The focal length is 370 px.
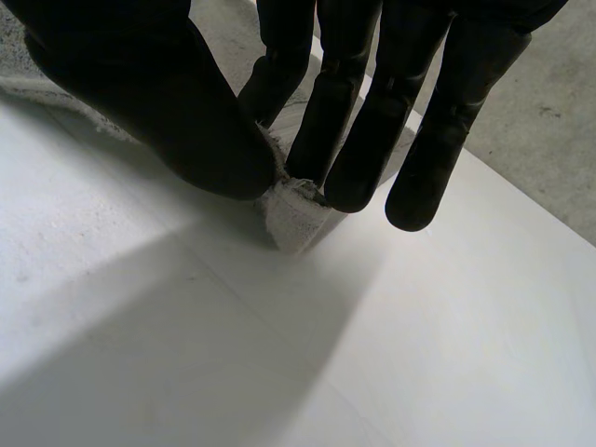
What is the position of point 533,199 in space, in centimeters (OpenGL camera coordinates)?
(37.3, 3.2, -57.0)

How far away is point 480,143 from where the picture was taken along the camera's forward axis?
58.0 cm

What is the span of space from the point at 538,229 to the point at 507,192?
7.7 centimetres

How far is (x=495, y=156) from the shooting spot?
576 millimetres

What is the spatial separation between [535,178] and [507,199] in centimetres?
10.7

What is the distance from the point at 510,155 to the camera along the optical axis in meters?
0.566

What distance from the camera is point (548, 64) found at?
19.83 inches

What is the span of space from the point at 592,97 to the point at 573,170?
10.2 cm

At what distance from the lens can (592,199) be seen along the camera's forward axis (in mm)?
533

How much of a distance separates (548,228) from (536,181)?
0.098 meters

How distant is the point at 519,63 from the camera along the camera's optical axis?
52.0cm

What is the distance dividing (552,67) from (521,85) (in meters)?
0.040

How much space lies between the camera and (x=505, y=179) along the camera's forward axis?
0.578m

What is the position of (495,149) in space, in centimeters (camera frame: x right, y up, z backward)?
(31.6, 11.2, -57.3)

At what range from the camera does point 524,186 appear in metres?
0.571

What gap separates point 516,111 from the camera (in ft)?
1.775

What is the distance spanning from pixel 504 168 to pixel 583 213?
129 mm

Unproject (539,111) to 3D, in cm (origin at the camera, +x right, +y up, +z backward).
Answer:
(35.6, 15.9, -52.8)
